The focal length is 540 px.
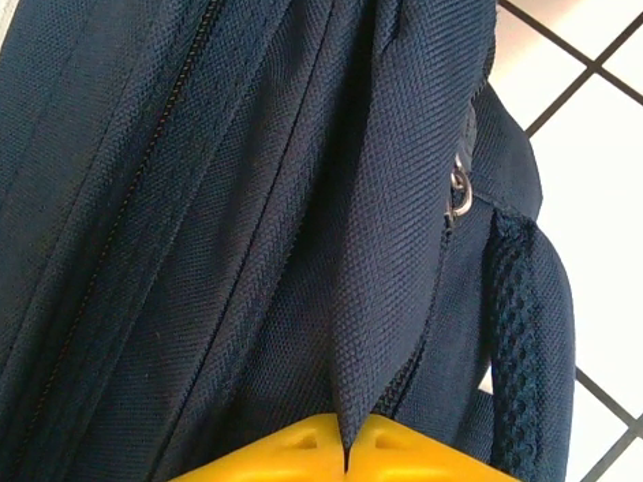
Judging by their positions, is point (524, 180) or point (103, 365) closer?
point (103, 365)

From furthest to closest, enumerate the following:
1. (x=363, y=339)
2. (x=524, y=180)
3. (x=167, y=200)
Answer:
(x=524, y=180) > (x=167, y=200) > (x=363, y=339)

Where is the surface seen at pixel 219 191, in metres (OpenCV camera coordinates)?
(-0.019, -0.009, 0.102)

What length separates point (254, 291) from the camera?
98mm

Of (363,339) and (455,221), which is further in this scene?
(455,221)

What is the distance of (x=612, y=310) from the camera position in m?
0.19

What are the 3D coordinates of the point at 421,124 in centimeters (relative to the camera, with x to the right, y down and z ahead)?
(1.6, -1.9, 8.7)

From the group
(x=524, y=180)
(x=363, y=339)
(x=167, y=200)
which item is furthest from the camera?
(x=524, y=180)

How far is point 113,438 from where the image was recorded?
4.12 inches

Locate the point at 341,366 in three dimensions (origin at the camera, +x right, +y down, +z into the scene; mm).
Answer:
(3, 19, 81)

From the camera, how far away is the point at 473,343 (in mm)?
127

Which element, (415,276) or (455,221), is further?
(455,221)

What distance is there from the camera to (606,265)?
0.20 meters

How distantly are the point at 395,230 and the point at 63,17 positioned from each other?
7.7cm

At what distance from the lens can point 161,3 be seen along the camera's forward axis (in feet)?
0.32

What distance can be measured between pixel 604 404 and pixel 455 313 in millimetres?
103

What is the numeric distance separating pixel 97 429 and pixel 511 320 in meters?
0.09

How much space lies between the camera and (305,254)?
0.347 feet

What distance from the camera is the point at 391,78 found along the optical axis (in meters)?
0.09

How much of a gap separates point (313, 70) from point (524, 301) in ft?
0.23

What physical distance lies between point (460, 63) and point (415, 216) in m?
0.03

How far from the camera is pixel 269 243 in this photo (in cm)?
9.7
